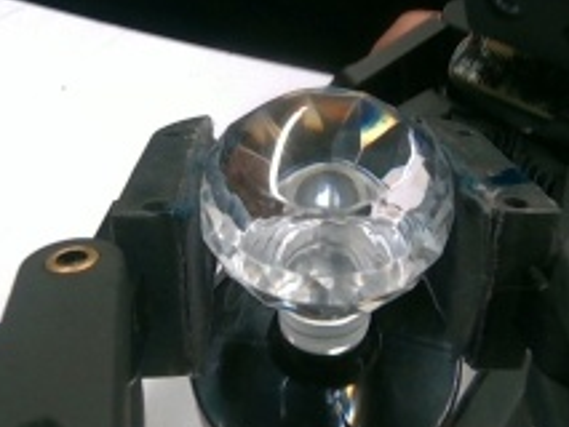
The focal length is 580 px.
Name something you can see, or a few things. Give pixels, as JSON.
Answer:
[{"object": "faceted clear knob", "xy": [324, 198]}]

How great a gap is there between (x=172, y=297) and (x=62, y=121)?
1.132 feet

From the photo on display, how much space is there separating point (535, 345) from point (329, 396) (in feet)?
0.121

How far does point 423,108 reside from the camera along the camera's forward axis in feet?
0.523

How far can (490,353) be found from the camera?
89mm

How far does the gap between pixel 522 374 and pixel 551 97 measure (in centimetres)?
7.2

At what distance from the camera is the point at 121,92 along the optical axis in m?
0.433

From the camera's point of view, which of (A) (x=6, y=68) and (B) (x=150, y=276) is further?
(A) (x=6, y=68)

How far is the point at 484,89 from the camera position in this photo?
15.2 cm

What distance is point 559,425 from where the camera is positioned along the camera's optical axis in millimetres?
72

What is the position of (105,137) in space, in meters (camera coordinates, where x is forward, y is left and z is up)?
(0.384, 0.119, 0.051)

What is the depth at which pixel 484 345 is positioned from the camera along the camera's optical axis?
8.8cm

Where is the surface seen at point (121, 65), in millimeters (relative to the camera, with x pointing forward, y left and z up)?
(467, 132, 120)

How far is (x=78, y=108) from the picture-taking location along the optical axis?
407mm

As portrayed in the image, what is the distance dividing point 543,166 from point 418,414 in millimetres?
80

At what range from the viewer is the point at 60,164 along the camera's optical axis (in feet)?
1.156

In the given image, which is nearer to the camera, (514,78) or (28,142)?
(514,78)

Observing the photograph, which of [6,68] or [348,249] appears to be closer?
[348,249]
